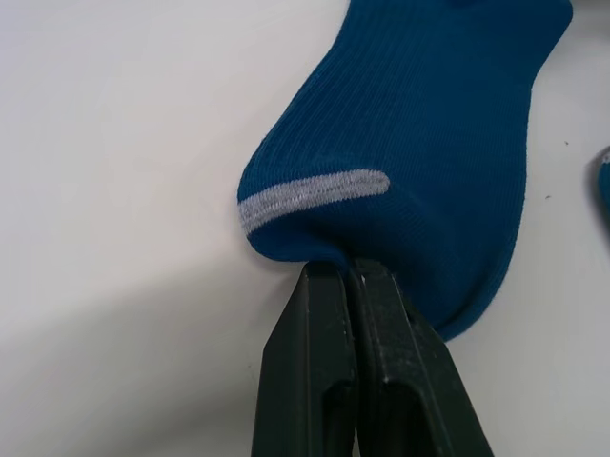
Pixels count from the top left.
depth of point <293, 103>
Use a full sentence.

Point <293, 103> is at a depth of 5 in.

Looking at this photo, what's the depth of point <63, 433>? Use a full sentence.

Seen from the camera, point <63, 433> lies at a depth of 3 in.

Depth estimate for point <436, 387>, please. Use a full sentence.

Point <436, 387> lies at roughly 2 in from the camera.

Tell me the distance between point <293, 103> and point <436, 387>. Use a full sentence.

In the real scene, point <293, 103> and point <436, 387> are separated by 4 in, point to point.

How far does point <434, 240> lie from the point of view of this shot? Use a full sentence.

Along the camera's viewing axis, point <434, 240> is 4 in out.

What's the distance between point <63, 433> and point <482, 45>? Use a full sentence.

Point <63, 433> and point <482, 45> sit about 7 in from each other.

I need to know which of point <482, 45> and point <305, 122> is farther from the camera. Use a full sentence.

When point <482, 45> and point <305, 122> are compared by camera distance, the farther is point <482, 45>.

